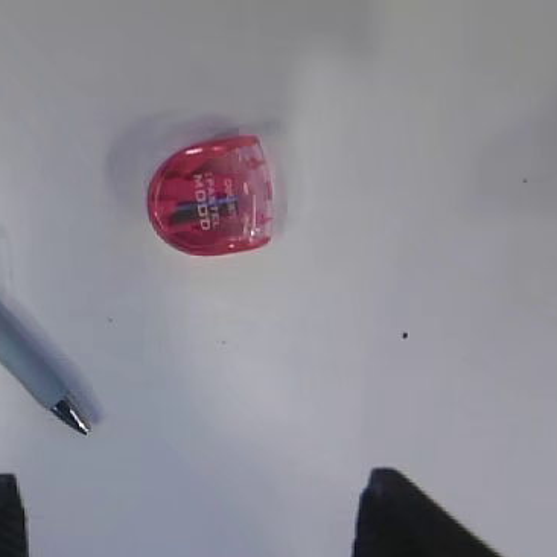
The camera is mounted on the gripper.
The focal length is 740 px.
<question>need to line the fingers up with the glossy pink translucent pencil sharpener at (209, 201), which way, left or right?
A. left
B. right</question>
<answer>B. right</answer>
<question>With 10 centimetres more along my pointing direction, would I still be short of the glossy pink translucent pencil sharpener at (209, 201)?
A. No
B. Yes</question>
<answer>B. Yes</answer>
